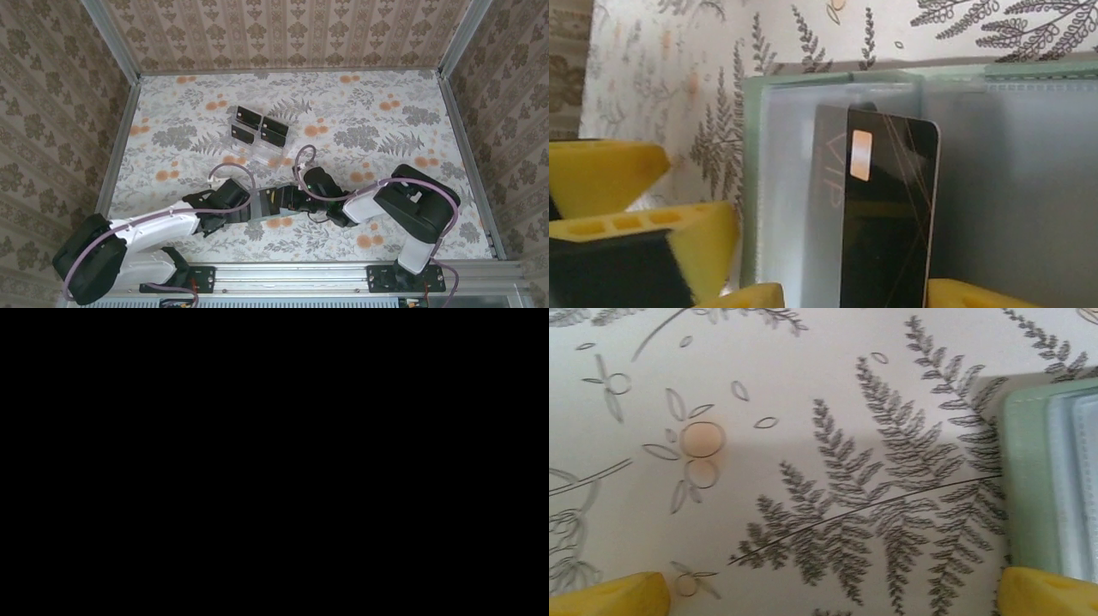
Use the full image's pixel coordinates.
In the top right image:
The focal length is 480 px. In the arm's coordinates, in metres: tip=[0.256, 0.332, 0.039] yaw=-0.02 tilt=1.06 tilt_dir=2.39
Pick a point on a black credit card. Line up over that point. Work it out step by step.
Black credit card: pixel (885, 232)
Spot straight below the gripper: (892, 298)
Gap right in the picture: about 0.000 m
Gap up in the picture: about 0.013 m
Picture right, in the arm's axes = (cos(yaw), sin(yaw)) = (cos(-0.02), sin(-0.02)) = (1.000, -0.020)
Picture up, in the arm's axes = (-sin(yaw), cos(yaw)) = (0.020, 1.000)
Move = gap right * picture right + gap up * picture up = 0.000 * (1.000, -0.020) + 0.013 * (0.020, 1.000) = (0.000, 0.013) m
Target = tip + move = (0.256, 0.332) + (0.000, 0.013) = (0.256, 0.345) m
Length of the move = sqrt(0.000^2 + 0.013^2) = 0.013 m
Lined up already (within 0.02 m)? 0.013 < 0.02, so yes
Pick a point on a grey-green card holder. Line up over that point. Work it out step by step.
Grey-green card holder: pixel (1068, 196)
Spot straight below the gripper: (892, 298)
Gap right in the picture: about 0.034 m
Gap up in the picture: about 0.020 m
Picture right, in the arm's axes = (cos(yaw), sin(yaw)) = (cos(-0.02), sin(-0.02)) = (1.000, -0.020)
Picture up, in the arm's axes = (-sin(yaw), cos(yaw)) = (0.020, 1.000)
Move = gap right * picture right + gap up * picture up = 0.034 * (1.000, -0.020) + 0.020 * (0.020, 1.000) = (0.034, 0.019) m
Target = tip + move = (0.256, 0.332) + (0.034, 0.019) = (0.290, 0.351) m
Length of the move = sqrt(0.034^2 + 0.019^2) = 0.039 m
Lined up already (within 0.02 m)? 0.039 >= 0.02, so no
